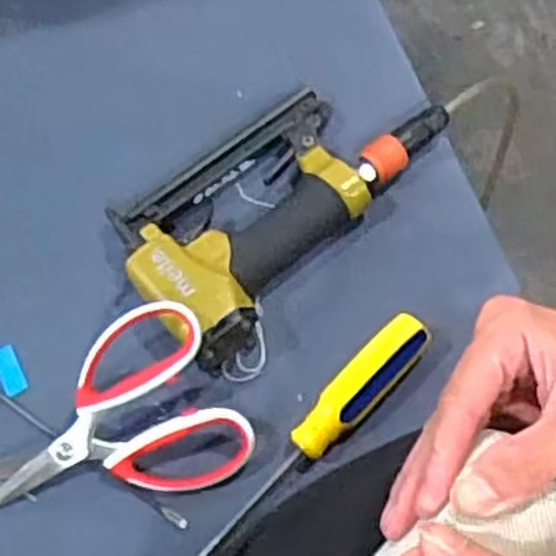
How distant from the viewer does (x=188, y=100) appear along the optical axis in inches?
26.24

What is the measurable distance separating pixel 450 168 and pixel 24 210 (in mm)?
317

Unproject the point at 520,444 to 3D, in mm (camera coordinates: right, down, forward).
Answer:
(92, 63, 320)

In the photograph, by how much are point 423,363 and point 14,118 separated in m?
0.360

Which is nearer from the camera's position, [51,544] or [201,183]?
[51,544]

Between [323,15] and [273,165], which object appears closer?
[273,165]

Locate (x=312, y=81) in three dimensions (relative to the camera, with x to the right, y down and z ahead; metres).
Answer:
(0.027, -0.151, 0.668)

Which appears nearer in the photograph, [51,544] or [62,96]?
[51,544]

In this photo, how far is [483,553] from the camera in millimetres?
309

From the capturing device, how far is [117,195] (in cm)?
63.1

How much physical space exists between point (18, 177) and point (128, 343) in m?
0.158

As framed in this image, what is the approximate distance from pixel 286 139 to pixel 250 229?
0.076 m

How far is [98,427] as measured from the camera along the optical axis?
569 mm

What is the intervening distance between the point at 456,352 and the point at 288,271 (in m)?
0.128

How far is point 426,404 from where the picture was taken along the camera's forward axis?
553mm

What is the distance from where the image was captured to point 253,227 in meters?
0.611

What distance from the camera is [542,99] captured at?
1.517 meters

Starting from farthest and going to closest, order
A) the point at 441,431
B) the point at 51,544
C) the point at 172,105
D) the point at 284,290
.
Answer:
1. the point at 172,105
2. the point at 284,290
3. the point at 51,544
4. the point at 441,431

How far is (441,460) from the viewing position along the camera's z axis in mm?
332

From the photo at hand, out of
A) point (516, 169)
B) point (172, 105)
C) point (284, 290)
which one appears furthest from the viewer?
point (516, 169)

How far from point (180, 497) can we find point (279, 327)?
0.431ft

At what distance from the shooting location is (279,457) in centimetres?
55.8

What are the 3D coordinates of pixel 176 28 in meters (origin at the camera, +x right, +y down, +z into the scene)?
(-0.081, -0.200, 0.697)
